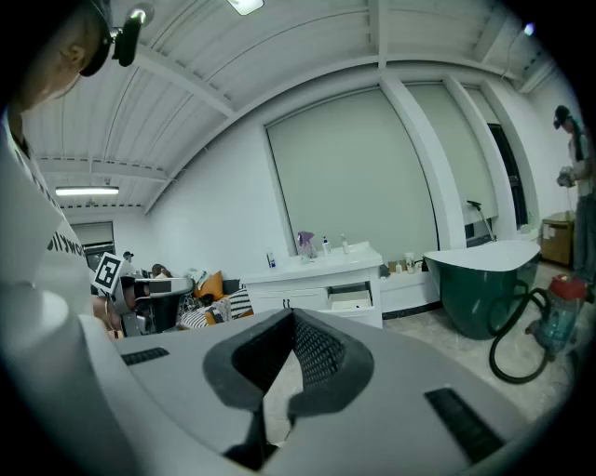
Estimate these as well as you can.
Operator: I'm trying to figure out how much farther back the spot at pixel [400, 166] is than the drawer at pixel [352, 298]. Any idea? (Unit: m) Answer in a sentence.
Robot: The spot at pixel [400, 166] is farther by 0.30 m.
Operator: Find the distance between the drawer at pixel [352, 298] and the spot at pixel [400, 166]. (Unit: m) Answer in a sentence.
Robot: It comes to 1.38 m.
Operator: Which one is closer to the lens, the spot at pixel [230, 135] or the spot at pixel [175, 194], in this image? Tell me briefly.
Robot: The spot at pixel [230, 135], it seems.
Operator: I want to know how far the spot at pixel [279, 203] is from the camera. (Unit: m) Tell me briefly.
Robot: 1.51 m, roughly.
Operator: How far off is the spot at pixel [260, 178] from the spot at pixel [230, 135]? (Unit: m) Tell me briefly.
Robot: ~0.97 m
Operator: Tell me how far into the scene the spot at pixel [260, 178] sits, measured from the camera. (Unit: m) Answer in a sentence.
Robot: It's 1.49 m away.
